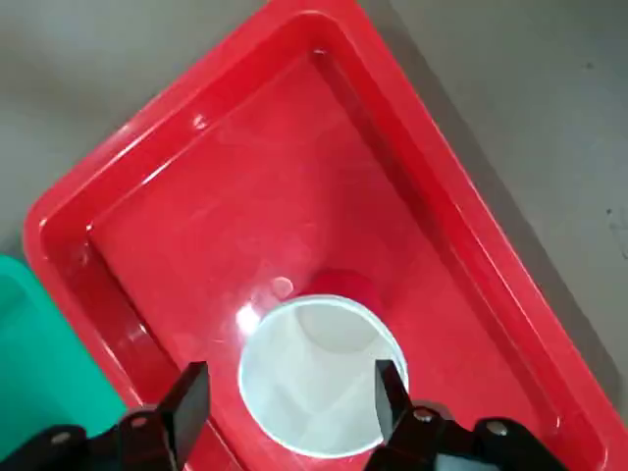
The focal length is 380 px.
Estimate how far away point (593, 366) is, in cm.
23.4
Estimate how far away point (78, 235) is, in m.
0.268
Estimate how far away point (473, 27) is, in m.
0.214
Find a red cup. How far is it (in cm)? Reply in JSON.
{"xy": [323, 373], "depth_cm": 22.1}
